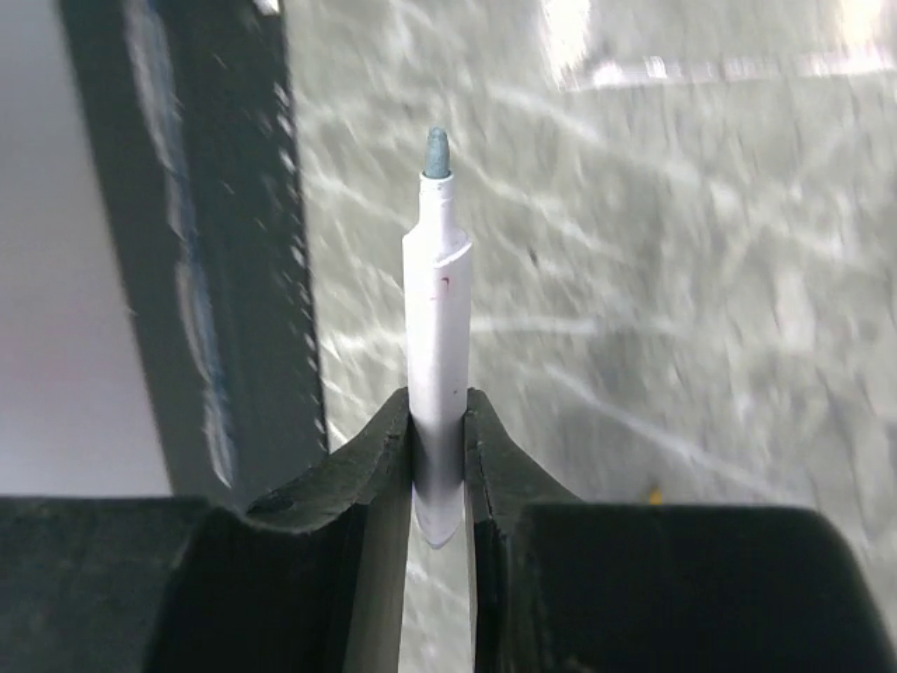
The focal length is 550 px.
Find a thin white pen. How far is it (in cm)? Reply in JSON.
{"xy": [435, 246], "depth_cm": 9.4}
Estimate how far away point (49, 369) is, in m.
0.337
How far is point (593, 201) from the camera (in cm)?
17.7
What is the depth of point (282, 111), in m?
0.213
